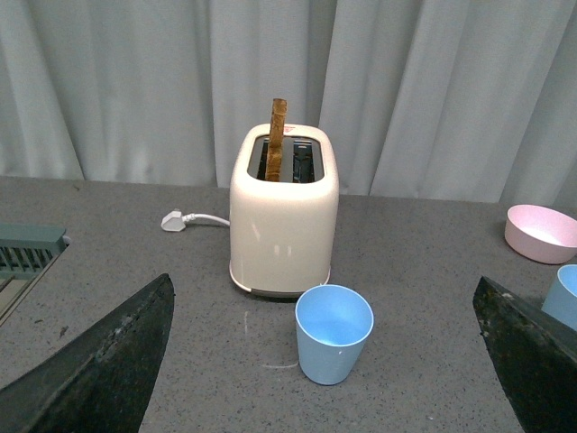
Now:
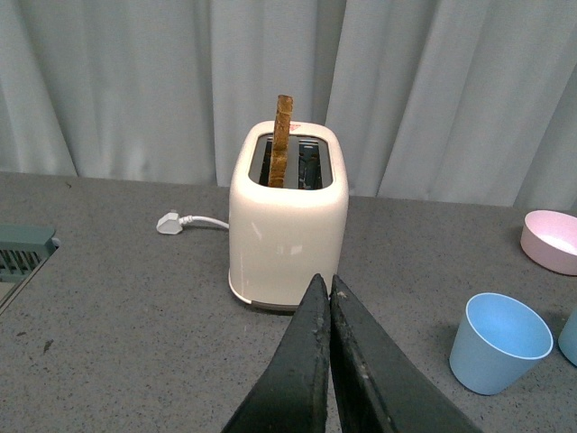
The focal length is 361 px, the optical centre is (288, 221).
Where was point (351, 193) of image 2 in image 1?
[344, 191]
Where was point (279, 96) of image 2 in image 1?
[274, 100]
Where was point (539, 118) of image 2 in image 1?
[519, 118]
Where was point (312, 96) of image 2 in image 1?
[306, 101]
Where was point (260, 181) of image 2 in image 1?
[257, 177]
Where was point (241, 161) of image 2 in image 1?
[239, 159]
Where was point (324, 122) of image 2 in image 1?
[317, 124]
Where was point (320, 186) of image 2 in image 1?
[313, 180]
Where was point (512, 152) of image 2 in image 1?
[495, 151]
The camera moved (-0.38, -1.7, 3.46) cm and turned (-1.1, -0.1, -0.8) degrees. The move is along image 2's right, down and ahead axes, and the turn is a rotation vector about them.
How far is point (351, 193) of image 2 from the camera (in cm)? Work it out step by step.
Same point in image 1: (344, 191)
Lens distortion: small
With the camera's turn undone = (344, 191) rotated by (1.1, 0.1, 0.8) degrees = (345, 185)
Disparity in y = 185 - 193 = -8 px, too small to triangulate
Depth by eye ≈ 69.4 cm
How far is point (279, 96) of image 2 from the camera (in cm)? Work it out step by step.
Same point in image 1: (274, 100)
Lens distortion: small
With the camera's turn undone = (274, 100) rotated by (1.1, 0.1, 0.8) degrees = (276, 92)
Disparity in y = 92 - 96 = -4 px, too small to triangulate
Depth by eye ≈ 37.8 cm
